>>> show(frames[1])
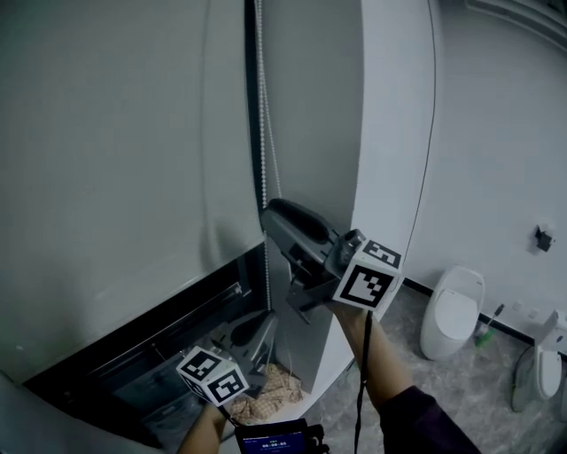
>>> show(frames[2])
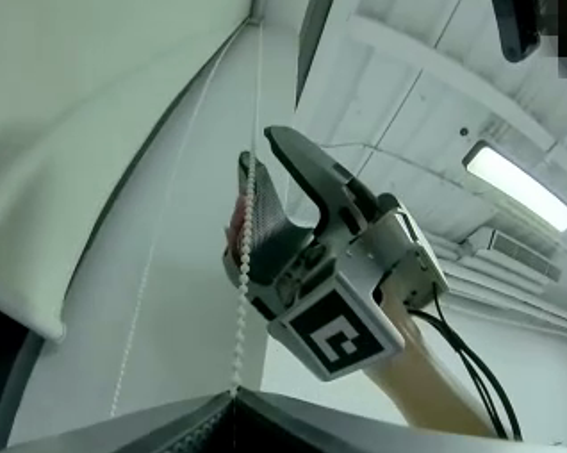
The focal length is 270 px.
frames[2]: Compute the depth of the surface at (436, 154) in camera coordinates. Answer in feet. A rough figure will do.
~6 feet
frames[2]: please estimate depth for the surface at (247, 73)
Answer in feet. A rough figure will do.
~2 feet
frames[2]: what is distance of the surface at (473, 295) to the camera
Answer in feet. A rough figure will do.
~8 feet
